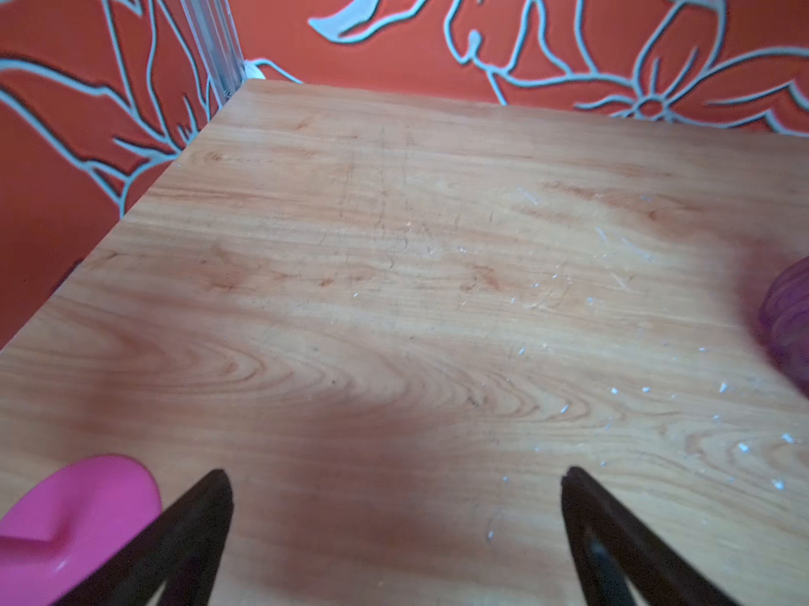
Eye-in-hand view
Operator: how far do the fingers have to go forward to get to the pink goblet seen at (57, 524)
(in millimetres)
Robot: 32 mm
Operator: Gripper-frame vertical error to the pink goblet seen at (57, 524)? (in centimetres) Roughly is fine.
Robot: Down by 7 cm
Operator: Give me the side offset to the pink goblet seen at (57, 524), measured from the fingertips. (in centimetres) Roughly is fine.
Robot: Left by 15 cm
